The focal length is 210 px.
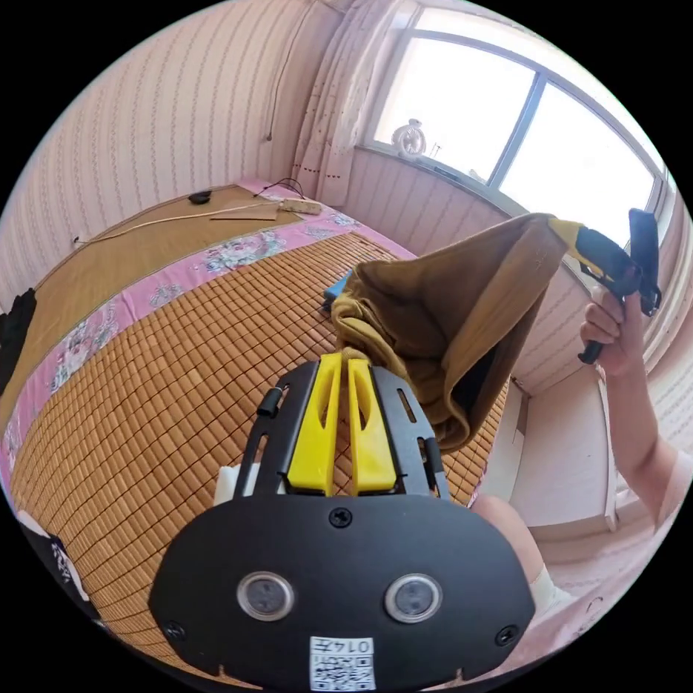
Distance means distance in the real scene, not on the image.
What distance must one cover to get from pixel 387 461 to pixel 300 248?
0.718 m

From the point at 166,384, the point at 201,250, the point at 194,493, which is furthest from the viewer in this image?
the point at 201,250

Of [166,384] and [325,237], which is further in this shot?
[325,237]

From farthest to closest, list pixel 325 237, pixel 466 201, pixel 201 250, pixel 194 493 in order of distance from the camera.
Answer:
pixel 466 201 > pixel 325 237 > pixel 201 250 > pixel 194 493

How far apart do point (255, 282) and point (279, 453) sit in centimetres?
53.5

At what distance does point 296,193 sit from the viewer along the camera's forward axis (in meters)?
1.054

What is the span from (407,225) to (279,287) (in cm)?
112.3

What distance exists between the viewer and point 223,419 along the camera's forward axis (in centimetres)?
30.0

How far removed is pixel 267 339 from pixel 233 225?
62.7 cm

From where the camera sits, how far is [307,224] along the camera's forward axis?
0.791 meters

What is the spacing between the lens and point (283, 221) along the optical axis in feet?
2.539

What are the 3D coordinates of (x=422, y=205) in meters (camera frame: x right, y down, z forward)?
(0.472, -0.891, 1.096)

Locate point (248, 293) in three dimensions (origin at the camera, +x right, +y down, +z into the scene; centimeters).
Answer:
(-24.5, -13.5, 48.3)

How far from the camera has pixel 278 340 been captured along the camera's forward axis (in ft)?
1.375

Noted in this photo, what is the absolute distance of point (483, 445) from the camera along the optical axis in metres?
0.362

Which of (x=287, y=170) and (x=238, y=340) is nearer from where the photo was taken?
(x=238, y=340)

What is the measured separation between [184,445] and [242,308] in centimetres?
31.6

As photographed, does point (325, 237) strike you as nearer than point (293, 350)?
No

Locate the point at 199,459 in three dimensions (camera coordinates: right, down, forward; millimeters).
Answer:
(-231, 174, 249)

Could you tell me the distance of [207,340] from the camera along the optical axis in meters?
0.379

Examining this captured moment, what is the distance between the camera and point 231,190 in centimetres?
98.6

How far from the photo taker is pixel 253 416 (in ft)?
1.001

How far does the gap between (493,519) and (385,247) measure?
0.907m
